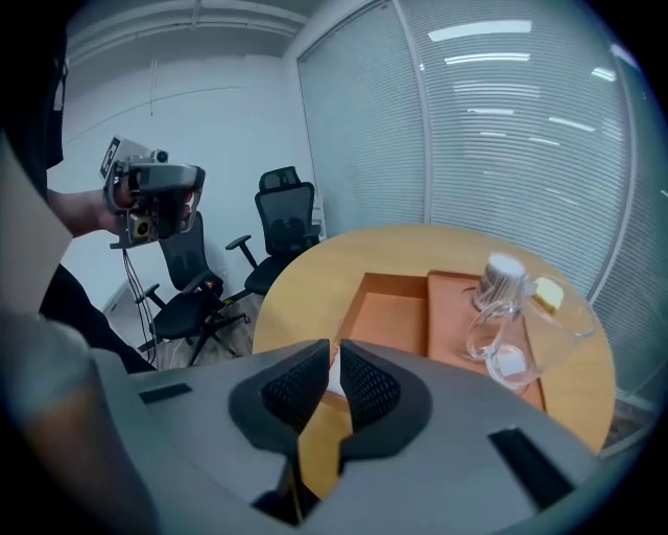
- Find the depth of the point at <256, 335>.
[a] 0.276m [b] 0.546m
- a
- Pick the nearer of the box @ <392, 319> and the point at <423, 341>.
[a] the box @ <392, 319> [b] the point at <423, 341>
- b
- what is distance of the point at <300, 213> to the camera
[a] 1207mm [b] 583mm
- a
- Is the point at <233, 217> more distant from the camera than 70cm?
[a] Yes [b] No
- a
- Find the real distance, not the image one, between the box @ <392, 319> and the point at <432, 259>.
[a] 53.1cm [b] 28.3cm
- b
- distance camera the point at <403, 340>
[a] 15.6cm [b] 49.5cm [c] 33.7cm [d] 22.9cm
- d
